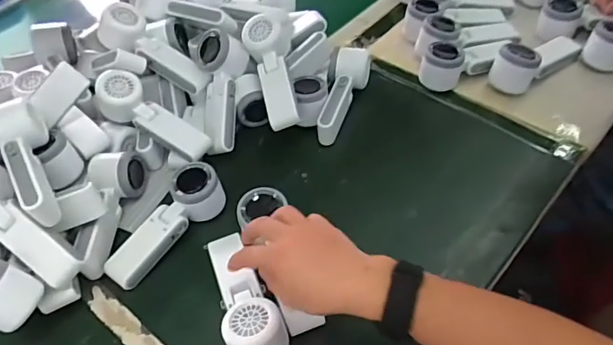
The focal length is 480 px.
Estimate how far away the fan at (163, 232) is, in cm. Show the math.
Edges: (215, 171), (122, 289)
Physical span ≈ 17.7 cm
Span in pixels = √((215 − 122)² + (289 − 171)²) = 150 px
Distance = focal length × physical span / span in pixels = 480 × 17.7 / 150 = 56.6 cm
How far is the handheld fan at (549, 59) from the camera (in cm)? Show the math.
Edges: (489, 84), (566, 37)
Physical span ≈ 13.2 cm
Span in pixels = √((566 − 489)² + (84 − 37)²) = 90 px
Distance = focal length × physical span / span in pixels = 480 × 13.2 / 90 = 70.4 cm
